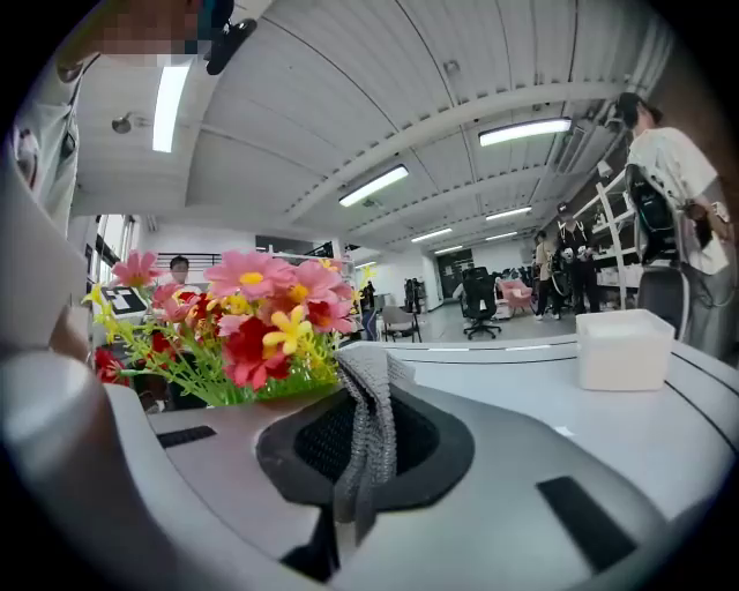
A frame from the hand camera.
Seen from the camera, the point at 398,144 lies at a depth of 1825 mm.
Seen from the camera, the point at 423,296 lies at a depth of 5036 mm.
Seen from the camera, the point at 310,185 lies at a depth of 2628 mm.
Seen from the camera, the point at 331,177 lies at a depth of 2488 mm.
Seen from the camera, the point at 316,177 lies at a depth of 2461 mm.
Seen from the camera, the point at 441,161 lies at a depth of 2378 mm.
